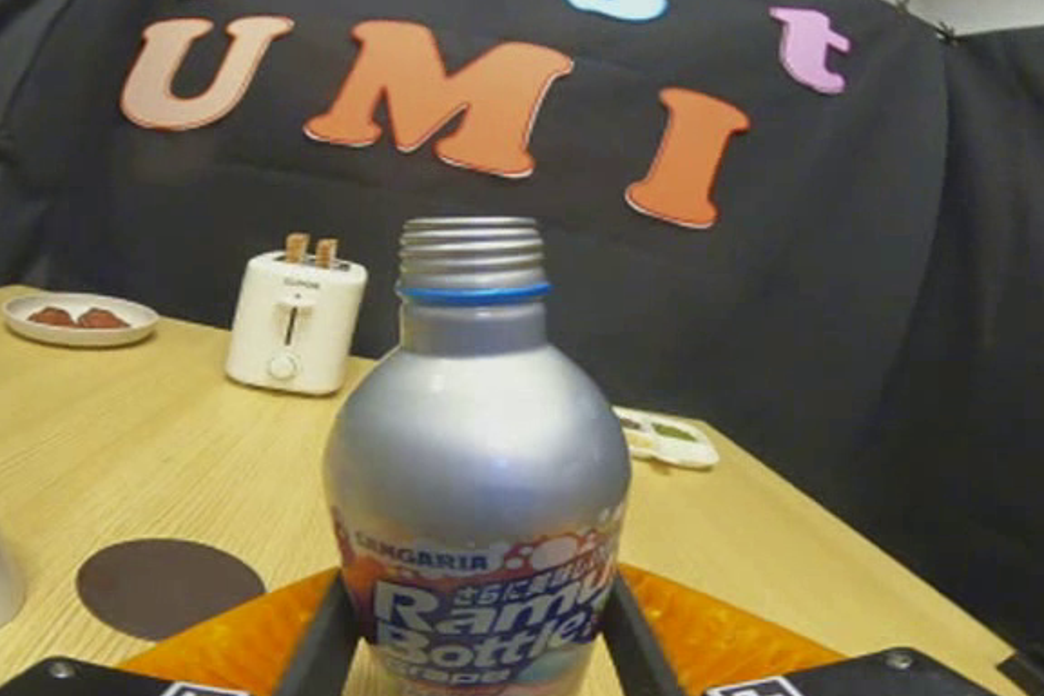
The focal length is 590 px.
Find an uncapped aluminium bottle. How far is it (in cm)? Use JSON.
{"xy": [475, 492], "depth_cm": 10.2}
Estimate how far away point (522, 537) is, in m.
0.10
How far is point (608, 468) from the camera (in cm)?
11.2
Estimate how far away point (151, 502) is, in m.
0.35
